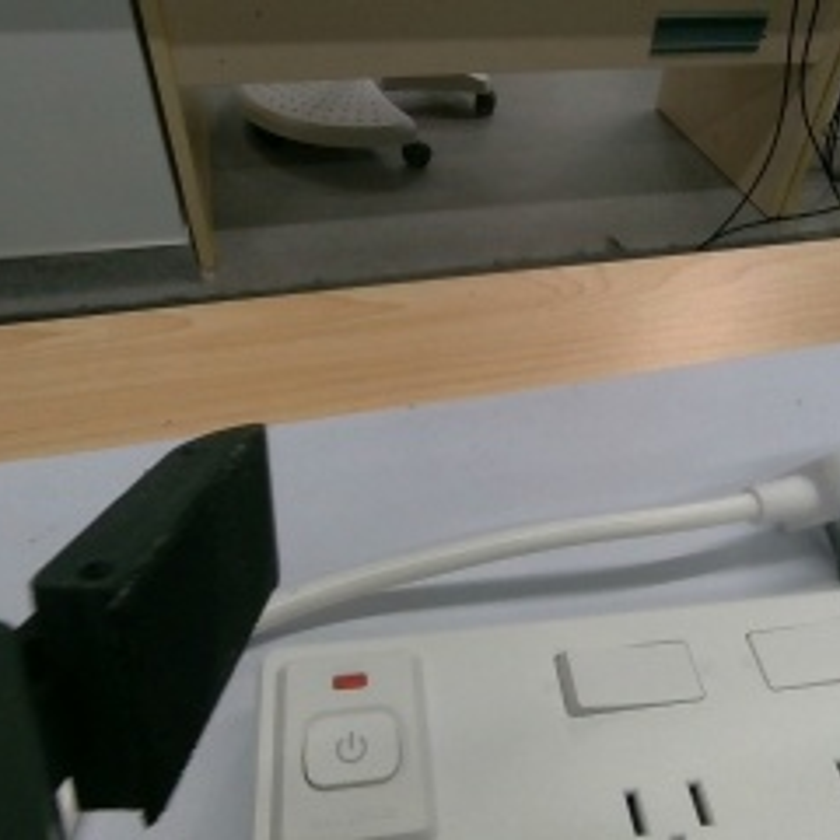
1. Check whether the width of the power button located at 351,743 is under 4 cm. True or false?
True
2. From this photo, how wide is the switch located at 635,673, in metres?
0.012 m
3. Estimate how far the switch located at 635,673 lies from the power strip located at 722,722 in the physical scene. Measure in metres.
0.020 m
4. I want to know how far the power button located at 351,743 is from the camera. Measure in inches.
5.7 in
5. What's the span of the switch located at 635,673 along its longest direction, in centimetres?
3.0 cm
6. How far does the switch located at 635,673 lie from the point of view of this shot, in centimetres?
16.1 cm
